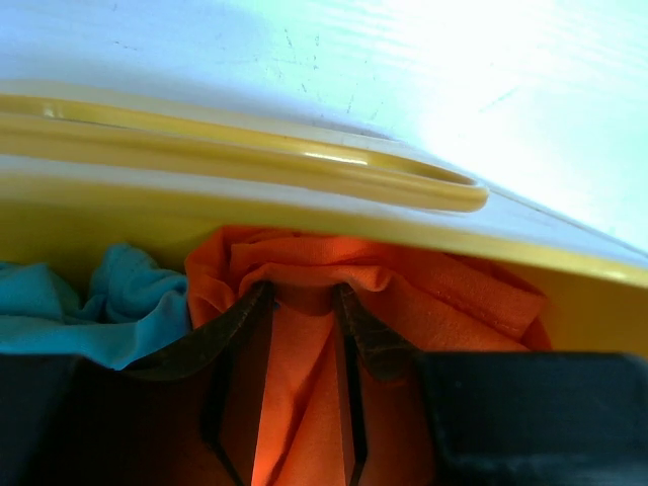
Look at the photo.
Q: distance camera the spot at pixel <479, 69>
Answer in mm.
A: Maybe 140 mm.
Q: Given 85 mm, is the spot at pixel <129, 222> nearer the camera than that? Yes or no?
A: no
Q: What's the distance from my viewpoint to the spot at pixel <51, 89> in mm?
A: That's 121 mm.
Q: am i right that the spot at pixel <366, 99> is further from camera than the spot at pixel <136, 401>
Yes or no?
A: yes
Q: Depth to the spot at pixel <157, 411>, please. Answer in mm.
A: Somewhere near 50 mm.
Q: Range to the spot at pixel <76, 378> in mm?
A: 38 mm from the camera.
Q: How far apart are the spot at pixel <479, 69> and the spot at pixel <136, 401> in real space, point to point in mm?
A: The distance is about 147 mm.
